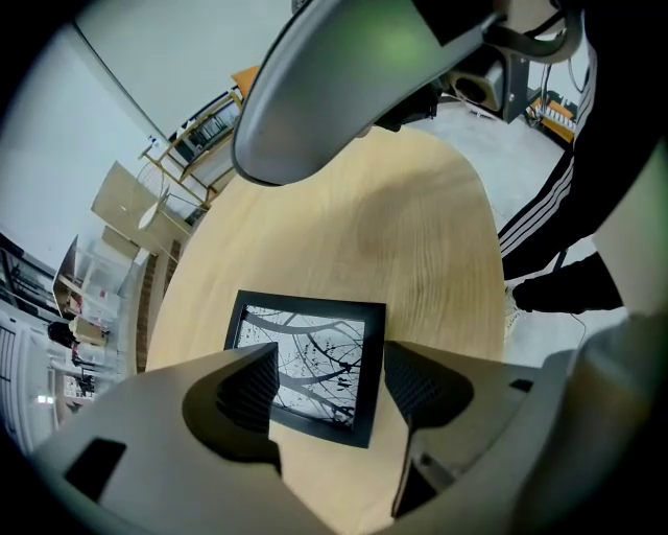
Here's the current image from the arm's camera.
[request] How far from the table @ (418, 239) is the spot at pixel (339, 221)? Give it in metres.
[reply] ~0.088m
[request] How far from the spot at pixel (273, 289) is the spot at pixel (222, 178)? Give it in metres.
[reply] ~1.587m
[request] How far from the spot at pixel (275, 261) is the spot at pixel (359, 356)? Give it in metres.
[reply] ~0.136m
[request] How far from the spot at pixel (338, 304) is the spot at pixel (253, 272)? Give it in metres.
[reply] ~0.116m
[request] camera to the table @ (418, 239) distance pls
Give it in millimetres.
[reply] The depth is 144mm.
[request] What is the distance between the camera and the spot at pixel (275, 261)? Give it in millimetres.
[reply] The camera is 182mm from the spot at pixel (275, 261).
